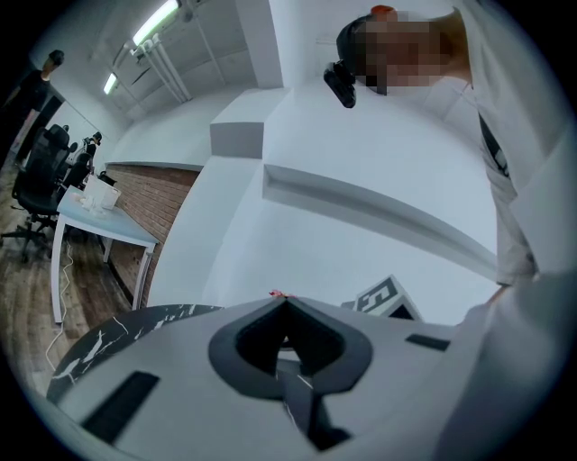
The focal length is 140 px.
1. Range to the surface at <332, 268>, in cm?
I'd estimate 68.1 cm.
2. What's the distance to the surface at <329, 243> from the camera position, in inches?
Its depth is about 28.3 in.
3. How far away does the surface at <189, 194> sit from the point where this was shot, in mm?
Looks like 701 mm.
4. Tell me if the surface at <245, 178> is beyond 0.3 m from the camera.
Yes.
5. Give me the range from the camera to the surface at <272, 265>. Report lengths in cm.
I'd say 71.9 cm.
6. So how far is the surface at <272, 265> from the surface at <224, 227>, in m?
0.319 m or so.
